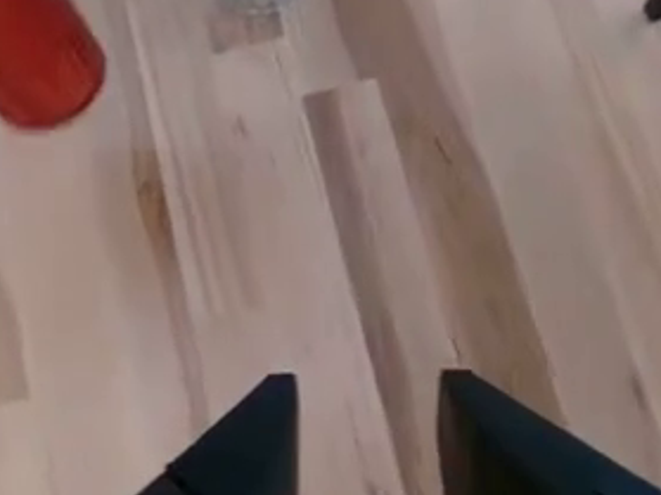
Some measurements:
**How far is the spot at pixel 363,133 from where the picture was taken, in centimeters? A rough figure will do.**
It's roughly 44 cm from the lens.

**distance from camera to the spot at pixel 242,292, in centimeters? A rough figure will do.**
About 42 cm from the camera.

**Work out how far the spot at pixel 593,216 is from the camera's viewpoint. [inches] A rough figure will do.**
I'd say 17 in.

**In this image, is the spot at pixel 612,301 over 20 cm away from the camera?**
yes

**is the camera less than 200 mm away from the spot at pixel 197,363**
no

